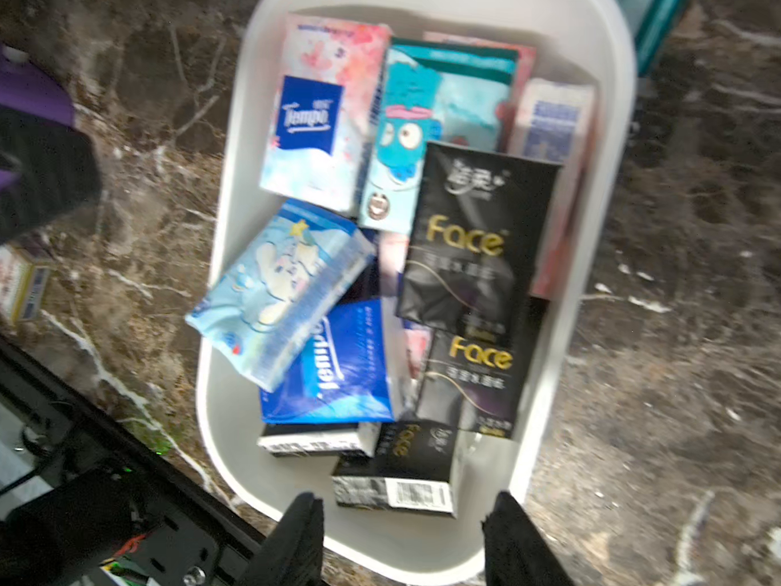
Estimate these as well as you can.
(1) When pixel columns are numbered from the right, which object has the smaller column index, the black Face pack at (485, 193) or the white-and-blue pack at (257, 317)?
Solution: The black Face pack.
(2) To check whether a tray fits between them, you run a ruler from the black Face pack at (485, 193) toward the white-and-blue pack at (257, 317). Which way in the picture does it point, right or left?
Solution: Left.
